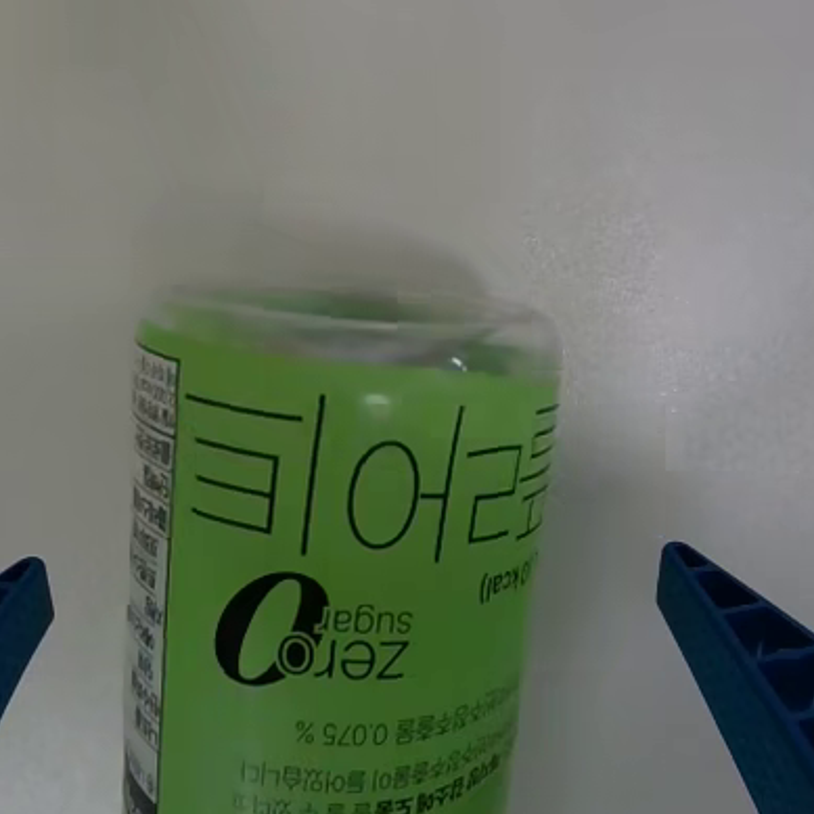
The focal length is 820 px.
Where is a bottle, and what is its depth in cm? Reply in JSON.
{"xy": [333, 561], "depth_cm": 10.0}
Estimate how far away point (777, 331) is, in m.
0.148
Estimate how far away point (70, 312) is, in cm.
16.3
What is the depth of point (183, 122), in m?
0.155
